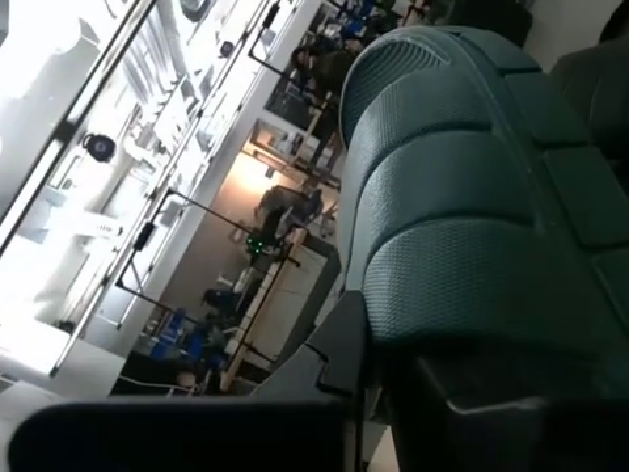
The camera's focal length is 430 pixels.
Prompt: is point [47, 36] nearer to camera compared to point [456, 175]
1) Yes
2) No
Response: 2

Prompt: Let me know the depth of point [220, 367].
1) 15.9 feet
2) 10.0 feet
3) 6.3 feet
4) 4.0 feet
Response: 2

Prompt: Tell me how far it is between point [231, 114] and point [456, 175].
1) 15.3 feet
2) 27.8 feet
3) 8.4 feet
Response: 1

